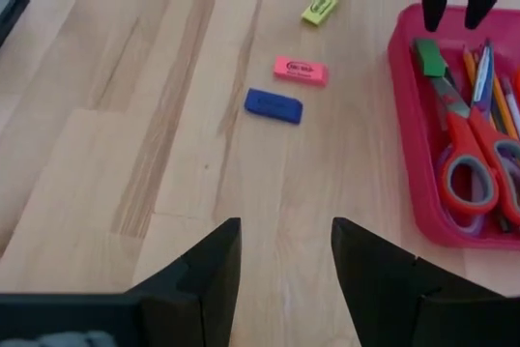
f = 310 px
<question>The red scissors located at (482, 146) remains still. In the picture, must the pink eraser located at (300, 72) travel down or up to get to it?</question>
<answer>down</answer>
<question>camera frame: the location of the green eraser located at (433, 63) relative to the red scissors located at (482, 146), as left/right, up/down, forward/back distances? Report lengths in mm.</question>
<answer>left by 14 mm, up by 80 mm, forward by 42 mm</answer>
<question>For alignment with the gripper, which side of the frame should the pink eraser located at (300, 72) be shifted toward?</question>
<answer>left</answer>
